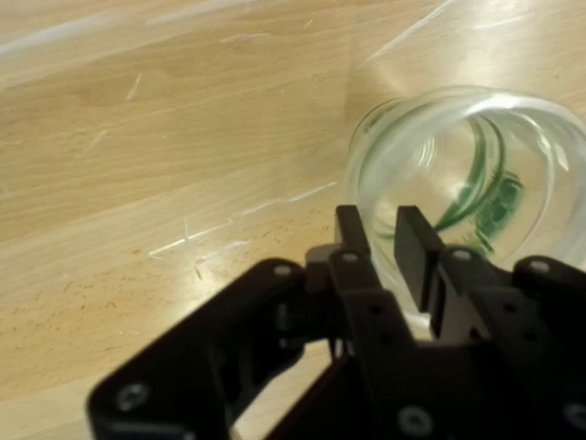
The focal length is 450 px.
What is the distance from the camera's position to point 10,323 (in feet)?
1.09

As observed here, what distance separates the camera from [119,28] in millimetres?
251

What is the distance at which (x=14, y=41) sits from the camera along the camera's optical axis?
0.819ft

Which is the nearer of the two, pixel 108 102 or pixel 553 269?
pixel 553 269

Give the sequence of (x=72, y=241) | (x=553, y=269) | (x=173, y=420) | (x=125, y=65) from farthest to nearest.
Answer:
(x=72, y=241) > (x=125, y=65) > (x=553, y=269) > (x=173, y=420)

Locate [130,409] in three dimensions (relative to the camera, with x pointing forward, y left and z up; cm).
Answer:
(7.7, 2.8, -3.2)

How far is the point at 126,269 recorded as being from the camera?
1.045 feet

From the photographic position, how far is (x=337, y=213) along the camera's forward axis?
163 mm

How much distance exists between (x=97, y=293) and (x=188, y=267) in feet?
0.22

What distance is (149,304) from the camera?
1.094 feet

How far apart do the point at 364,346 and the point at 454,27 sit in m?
0.24

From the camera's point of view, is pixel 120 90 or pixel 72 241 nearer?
pixel 120 90

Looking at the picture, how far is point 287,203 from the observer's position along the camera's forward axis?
1.000 feet

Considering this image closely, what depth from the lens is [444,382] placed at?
0.269 feet

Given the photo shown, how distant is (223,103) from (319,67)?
0.06m

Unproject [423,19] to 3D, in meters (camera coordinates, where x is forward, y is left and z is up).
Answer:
(0.262, -0.077, 0.118)

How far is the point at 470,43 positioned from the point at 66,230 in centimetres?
28.3
